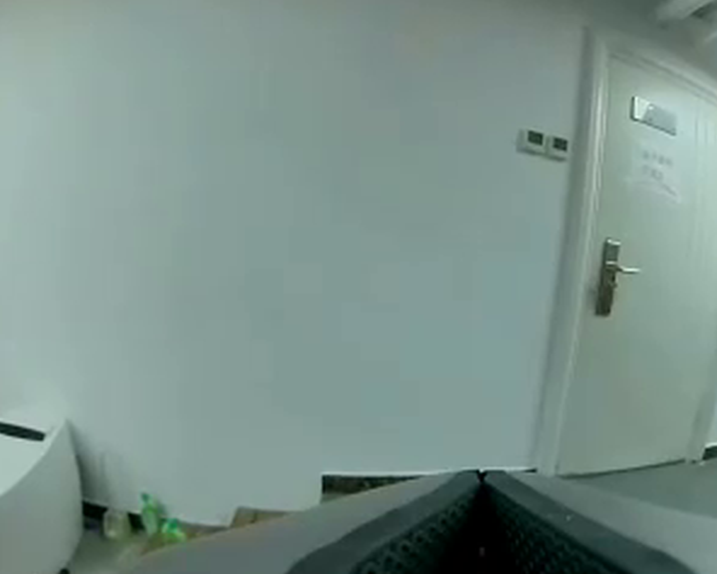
How far off is pixel <429, 376> from whoever took this picture?
Approx. 1.53 m.
Distance of pixel <444, 37> from the lens?
Approx. 1.44 m.
Report the point-to-point distance between pixel <575, 209> and pixel <429, 376>.
Approx. 1.03 m.
How far does pixel <509, 287> lie from the point of view of this shot?
Approx. 1.50 m.
Can you estimate how far pixel <601, 386> is from pixel <526, 76>?
Approx. 1.59 m.
i need the depth for pixel <526, 76>
Approx. 1.43 m.
